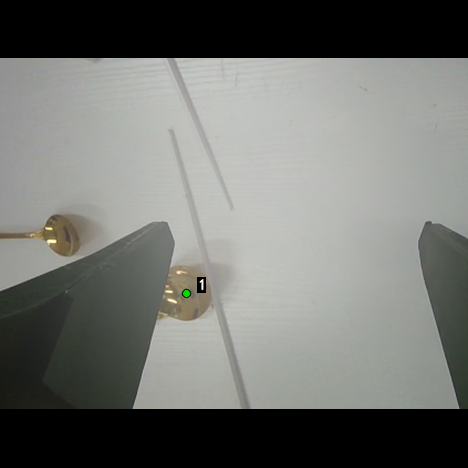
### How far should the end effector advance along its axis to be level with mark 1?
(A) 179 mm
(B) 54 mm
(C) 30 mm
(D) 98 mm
(B) 54 mm

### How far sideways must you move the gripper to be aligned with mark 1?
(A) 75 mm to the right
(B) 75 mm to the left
(B) 75 mm to the left

